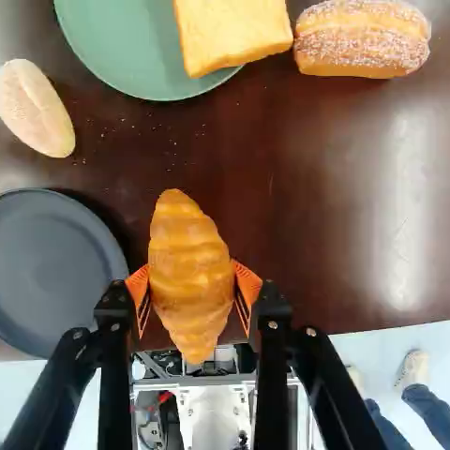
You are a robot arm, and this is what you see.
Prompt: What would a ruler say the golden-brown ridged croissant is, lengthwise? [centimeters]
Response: 13 centimeters

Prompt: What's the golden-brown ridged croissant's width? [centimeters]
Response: 6 centimeters

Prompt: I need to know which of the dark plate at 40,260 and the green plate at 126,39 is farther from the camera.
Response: the dark plate

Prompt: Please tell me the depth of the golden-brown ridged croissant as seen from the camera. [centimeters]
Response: 15 centimeters

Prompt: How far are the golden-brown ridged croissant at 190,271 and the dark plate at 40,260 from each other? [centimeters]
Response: 28 centimeters

